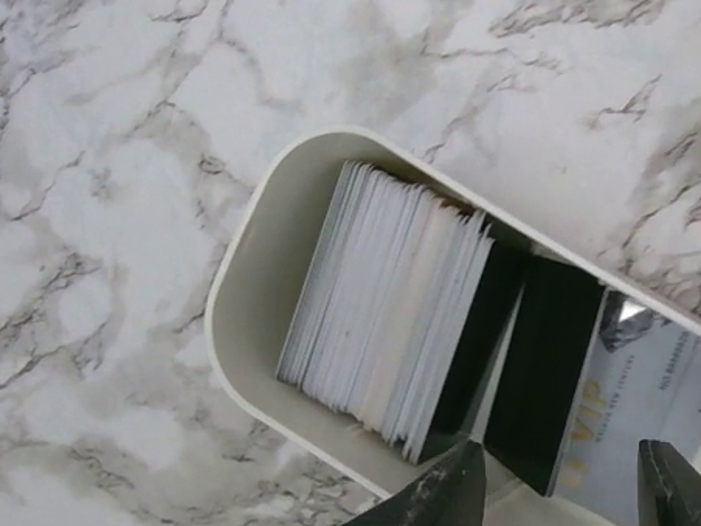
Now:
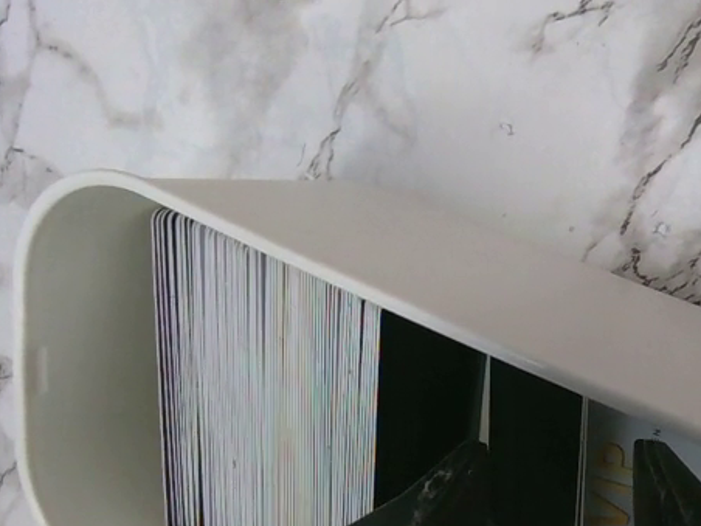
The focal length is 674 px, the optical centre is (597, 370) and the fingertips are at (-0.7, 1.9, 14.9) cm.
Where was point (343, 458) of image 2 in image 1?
[432, 341]
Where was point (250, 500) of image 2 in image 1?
[350, 363]
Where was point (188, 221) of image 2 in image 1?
[366, 170]
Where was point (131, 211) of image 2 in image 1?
[339, 156]
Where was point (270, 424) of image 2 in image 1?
[386, 308]
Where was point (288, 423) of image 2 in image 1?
[399, 308]
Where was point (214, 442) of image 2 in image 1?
[336, 317]
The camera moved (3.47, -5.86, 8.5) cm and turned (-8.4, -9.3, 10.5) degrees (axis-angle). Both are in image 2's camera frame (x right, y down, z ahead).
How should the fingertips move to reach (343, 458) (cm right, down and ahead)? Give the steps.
Same point in image 1: (432, 341)
Lens distortion: small
Corrected for the turn = (432, 341) rotated by (8.4, 9.3, -10.5) degrees = (531, 264)
Parallax in y = 264 - 458 = -194 px
Pixels from centre = 264 - 370 = -106 px
Depth = (focal length * move down - pixels from centre * move ahead) / parallax = (674 * (-5.86) - (-106) * 8.5) / (-194) = (-3949.64 - (-901)) / (-194) = -3048.64 / (-194) = 15.7 cm
Right of the camera = (x - centre x) * depth / focal length = (343 - 597) * 15.7 / 674 = -5.9 cm
Down from the camera = (y - centre y) * depth / focal length = (458 - 370) * 15.7 / 674 = 2.0 cm
Offset = (right, down, depth) - fingertips = (-5.9, 2.0, 15.7) - (-0.7, 1.9, 14.9) = (-5.2, 0.1, 0.8) cm
Between the fingers? no
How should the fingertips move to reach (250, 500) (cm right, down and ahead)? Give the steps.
Same point in image 1: (350, 363)
Lens distortion: small
Corrected for the turn = (350, 363) rotated by (8.4, 9.3, -10.5) degrees = (460, 300)
Parallax in x = 460 - 250 = 210 px
Pixels from centre = 460 - 597 = -137 px
Depth = (focal length * move right - pixels from centre * move ahead) / parallax = (674 * 3.47 - (-137) * 8.5) / 210 = (2338.78 - (-1164.5)) / 210 = 3503.28 / 210 = 16.7 cm
Right of the camera = (x - centre x) * depth / focal length = (250 - 597) * 16.7 / 674 = -8.6 cm
Down from the camera = (y - centre y) * depth / focal length = (500 - 370) * 16.7 / 674 = 3.2 cm
Offset = (right, down, depth) - fingertips = (-8.6, 3.2, 16.7) - (-0.7, 1.9, 14.9) = (-7.9, 1.3, 1.8) cm
Between the fingers? no
